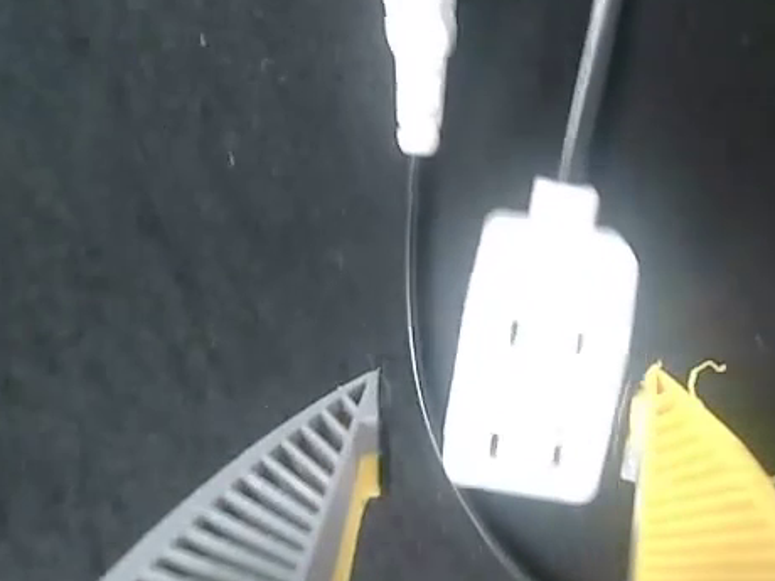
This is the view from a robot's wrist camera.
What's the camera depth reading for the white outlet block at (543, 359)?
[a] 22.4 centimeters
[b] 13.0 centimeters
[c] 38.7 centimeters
[b] 13.0 centimeters
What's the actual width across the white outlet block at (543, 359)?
2.9 centimeters
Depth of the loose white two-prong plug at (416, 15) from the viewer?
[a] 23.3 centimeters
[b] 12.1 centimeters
[b] 12.1 centimeters
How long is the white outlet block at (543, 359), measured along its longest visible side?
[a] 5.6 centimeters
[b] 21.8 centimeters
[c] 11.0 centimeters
[a] 5.6 centimeters
